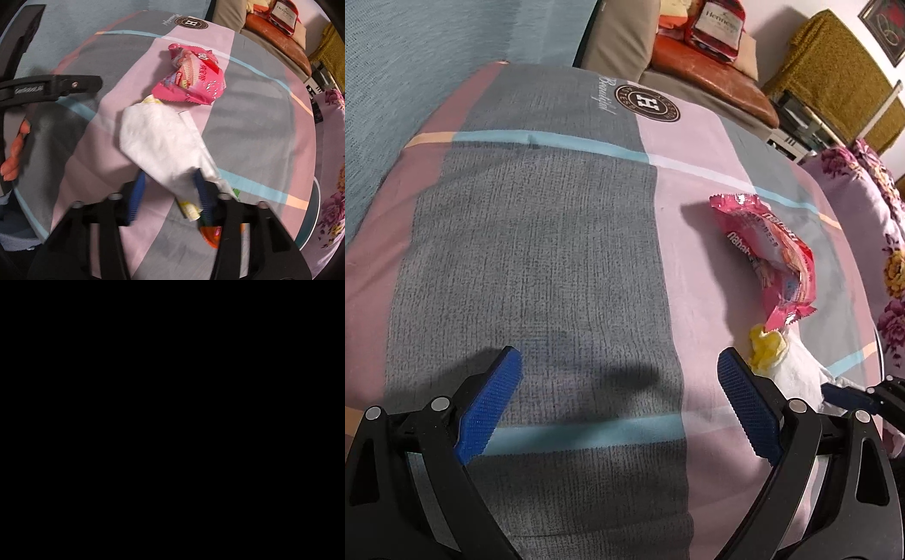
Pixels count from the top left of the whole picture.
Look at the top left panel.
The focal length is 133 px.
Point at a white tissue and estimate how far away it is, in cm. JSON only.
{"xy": [159, 138], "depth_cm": 11.7}
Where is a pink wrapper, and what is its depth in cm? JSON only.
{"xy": [192, 80], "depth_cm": 12.5}
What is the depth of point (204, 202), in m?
0.081
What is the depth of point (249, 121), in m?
0.153
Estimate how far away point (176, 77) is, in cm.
12.6
